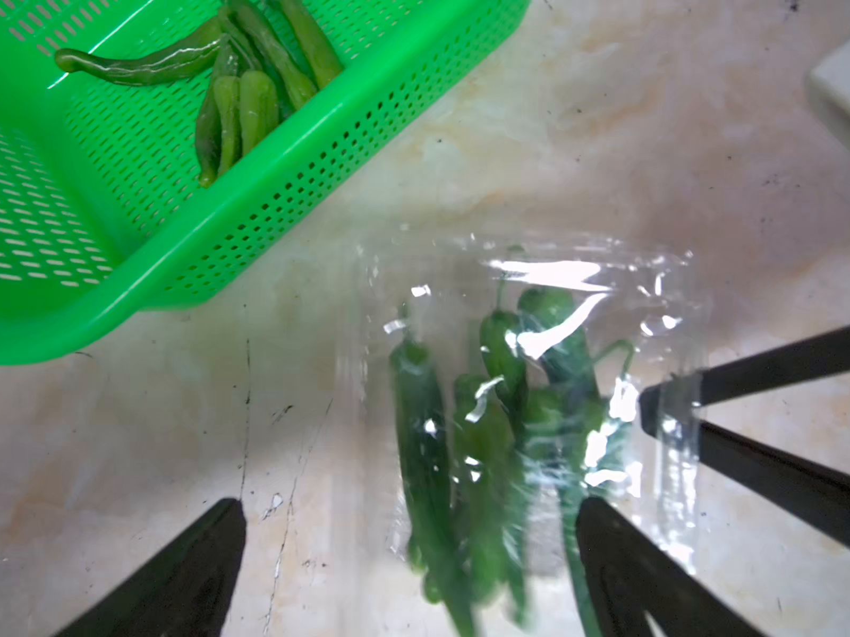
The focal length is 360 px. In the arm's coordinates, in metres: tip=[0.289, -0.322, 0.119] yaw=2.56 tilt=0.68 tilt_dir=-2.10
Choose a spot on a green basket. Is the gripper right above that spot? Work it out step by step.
Green basket: pixel (60, 226)
Where the gripper would land: (416, 452)
Error right in the picture ~ -0.202 m
Error up in the picture ~ 0.120 m
Picture right, in the arm's axes = (cos(yaw), sin(yaw)) = (cos(2.56), sin(2.56)) = (-0.836, 0.549)
Picture up, in the arm's axes = (-sin(yaw), cos(yaw)) = (-0.549, -0.836)
Move = error right * picture right + error up * picture up = -0.202 * (-0.836, 0.549) + 0.120 * (-0.549, -0.836) = (0.103, -0.211) m
Goal = tip + move = (0.289, -0.322) + (0.103, -0.211) = (0.392, -0.533) m
Distance to move = sqrt(0.103**2 + (-0.211)**2) = 0.235 m
Lined up (within 0.02 m)? 0.235 >= 0.02, so no
